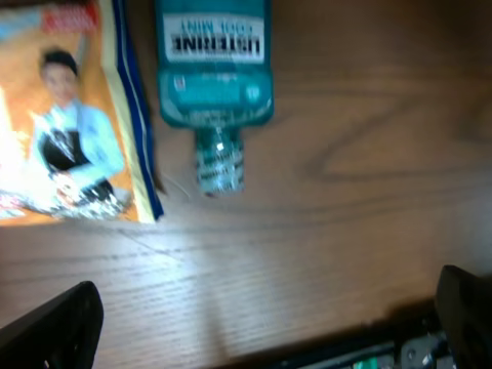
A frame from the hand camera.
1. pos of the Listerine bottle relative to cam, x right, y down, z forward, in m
(-0.025, -0.054, 0.188)
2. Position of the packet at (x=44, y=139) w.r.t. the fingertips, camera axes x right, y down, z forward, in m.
(-0.107, -0.056, 0.070)
